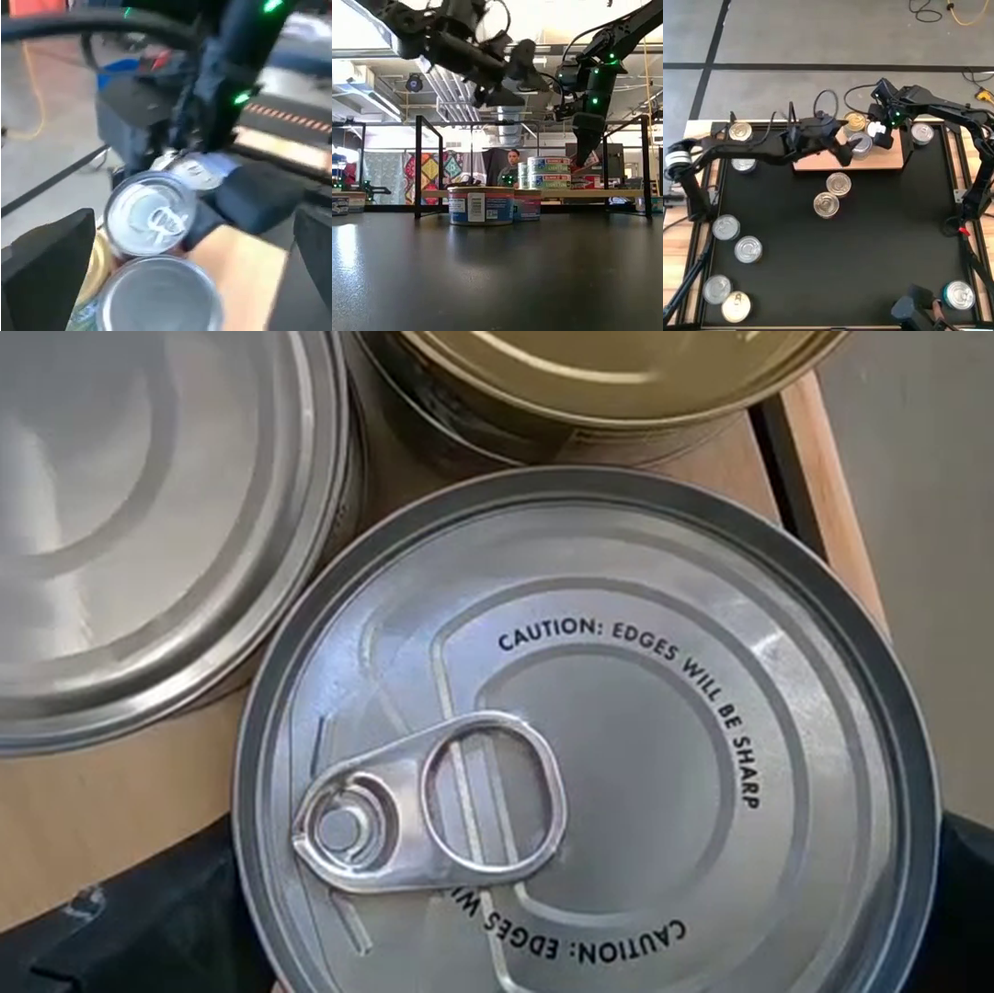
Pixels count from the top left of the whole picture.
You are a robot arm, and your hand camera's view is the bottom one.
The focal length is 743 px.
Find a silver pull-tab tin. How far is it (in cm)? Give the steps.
Pixel: (586, 788)
Edge pixels: (236, 794), (936, 794)
Apparent span = 936 - 236 = 700 px
Real span: about 8.3 cm
Depth = focal length * real span / apparent span = 743 * 8.3 / 700 = 8.8 cm
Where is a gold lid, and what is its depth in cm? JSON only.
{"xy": [597, 356], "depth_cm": 9.6}
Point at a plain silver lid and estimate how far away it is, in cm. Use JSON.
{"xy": [54, 492], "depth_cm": 8.9}
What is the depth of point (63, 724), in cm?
9.0
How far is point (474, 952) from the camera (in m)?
0.09
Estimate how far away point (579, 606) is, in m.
0.09
